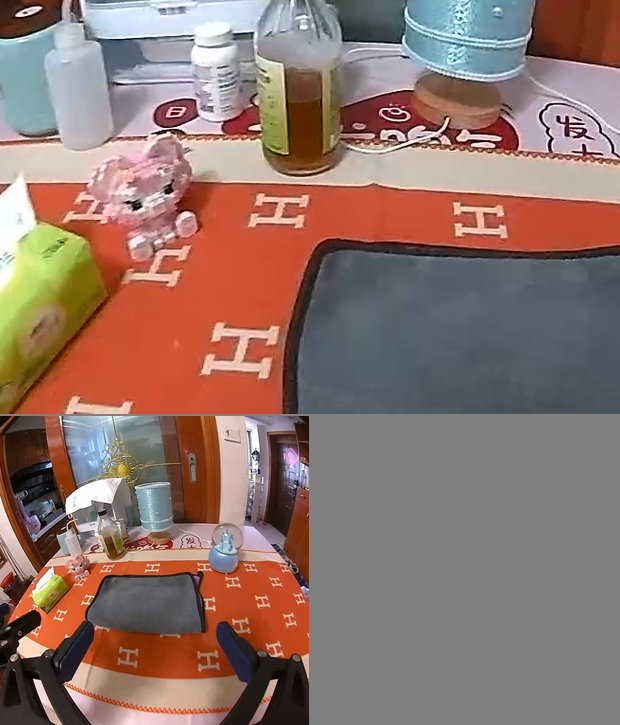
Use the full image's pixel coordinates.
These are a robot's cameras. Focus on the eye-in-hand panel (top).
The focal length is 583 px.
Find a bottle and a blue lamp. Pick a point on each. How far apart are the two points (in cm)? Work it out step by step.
Bottle: at (299, 82), depth ≈ 45.9 cm
Blue lamp: at (472, 1), depth ≈ 49.4 cm
Offset across the image ≈ 18.5 cm
Depth offset = 49.4 - 45.9 = 3.5 cm
Distance = sqrt(offset across the image^2 + depth offset^2) = sqrt(18.5^2 + 3.5^2) = 18.8 cm
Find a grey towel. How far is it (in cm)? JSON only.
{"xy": [490, 363], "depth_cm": 38.0}
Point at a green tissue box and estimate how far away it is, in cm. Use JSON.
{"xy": [3, 314], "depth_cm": 32.9}
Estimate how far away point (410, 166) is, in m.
0.550
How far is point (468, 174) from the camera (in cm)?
54.4
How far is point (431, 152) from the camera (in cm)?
56.8
